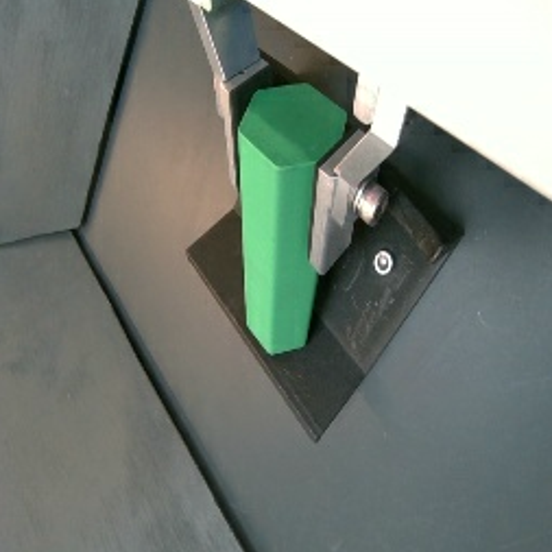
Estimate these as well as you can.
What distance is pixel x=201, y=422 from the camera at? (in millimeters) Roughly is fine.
Somewhere near 282 millimetres.
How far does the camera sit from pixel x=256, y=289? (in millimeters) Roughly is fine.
Depth: 165 millimetres.
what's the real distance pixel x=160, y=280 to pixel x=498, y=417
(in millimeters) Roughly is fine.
The distance is about 251 millimetres.
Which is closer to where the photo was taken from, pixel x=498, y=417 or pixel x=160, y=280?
Pixel x=498, y=417 is in front.
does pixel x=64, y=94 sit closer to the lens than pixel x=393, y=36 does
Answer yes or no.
No.
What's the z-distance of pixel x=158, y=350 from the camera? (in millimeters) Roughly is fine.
The depth is 304 millimetres.
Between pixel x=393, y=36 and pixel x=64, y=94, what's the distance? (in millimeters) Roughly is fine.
~320 millimetres
